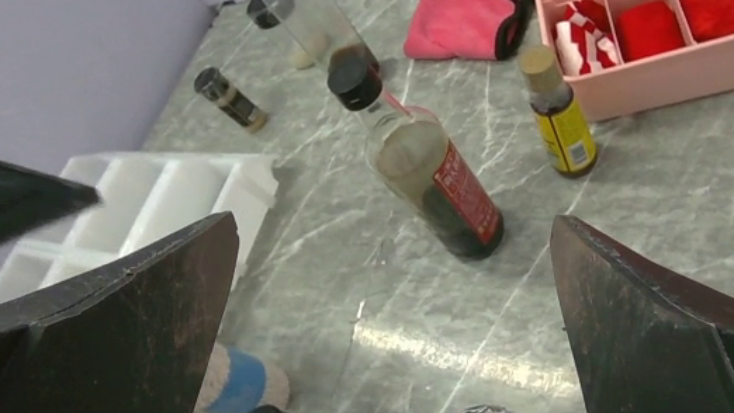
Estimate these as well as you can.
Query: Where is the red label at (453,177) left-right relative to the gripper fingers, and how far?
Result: 1.5 in right.
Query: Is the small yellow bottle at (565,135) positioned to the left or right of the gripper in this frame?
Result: Right.
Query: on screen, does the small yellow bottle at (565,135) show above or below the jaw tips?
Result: Above.
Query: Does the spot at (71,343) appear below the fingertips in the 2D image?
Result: Yes.
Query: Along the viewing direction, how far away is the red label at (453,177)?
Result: Approx. 16.9 in.
